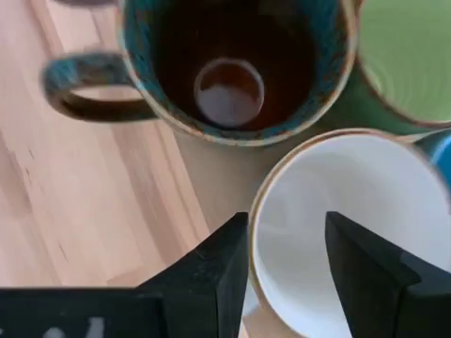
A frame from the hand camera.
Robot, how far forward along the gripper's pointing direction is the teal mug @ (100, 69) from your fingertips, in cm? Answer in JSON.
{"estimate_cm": 4.3}
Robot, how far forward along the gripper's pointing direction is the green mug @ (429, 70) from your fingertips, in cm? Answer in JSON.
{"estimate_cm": 9.2}
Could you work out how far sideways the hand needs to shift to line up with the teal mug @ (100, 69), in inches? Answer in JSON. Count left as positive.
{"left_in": 3.2}
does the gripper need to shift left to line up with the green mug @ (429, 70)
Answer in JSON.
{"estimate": false}
